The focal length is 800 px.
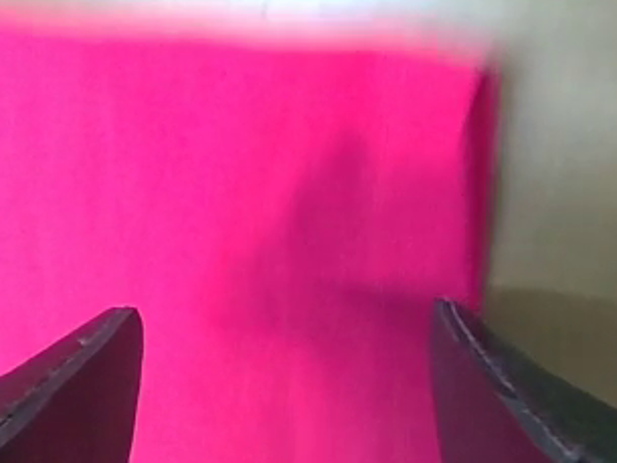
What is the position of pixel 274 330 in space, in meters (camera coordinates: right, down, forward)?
(-0.008, 0.022, 0.179)

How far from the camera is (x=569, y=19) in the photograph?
140 millimetres

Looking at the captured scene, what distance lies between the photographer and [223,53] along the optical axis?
0.172 m

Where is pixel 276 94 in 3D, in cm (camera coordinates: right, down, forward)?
(-0.7, -2.9, 16.8)

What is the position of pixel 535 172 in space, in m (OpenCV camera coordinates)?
(0.042, -0.011, 0.148)

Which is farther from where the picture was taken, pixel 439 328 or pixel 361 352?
pixel 361 352

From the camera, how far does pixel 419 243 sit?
16.0 cm

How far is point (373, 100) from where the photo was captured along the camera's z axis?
6.23 inches

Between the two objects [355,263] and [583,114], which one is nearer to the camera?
[583,114]

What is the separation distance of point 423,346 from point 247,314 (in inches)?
1.63

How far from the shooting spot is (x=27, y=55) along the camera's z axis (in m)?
0.197

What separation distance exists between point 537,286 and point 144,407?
10.3 centimetres

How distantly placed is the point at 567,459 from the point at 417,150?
3.46 inches

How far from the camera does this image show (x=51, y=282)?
0.681 ft

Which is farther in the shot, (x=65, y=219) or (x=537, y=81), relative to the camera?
(x=65, y=219)

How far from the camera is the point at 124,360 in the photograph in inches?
5.23

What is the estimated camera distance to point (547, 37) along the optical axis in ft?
0.466

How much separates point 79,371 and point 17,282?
11.4cm

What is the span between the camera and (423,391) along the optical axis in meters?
0.165

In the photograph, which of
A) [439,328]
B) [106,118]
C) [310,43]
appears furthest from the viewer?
[106,118]

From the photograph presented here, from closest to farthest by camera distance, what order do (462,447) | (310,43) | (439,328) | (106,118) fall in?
1. (462,447)
2. (439,328)
3. (310,43)
4. (106,118)
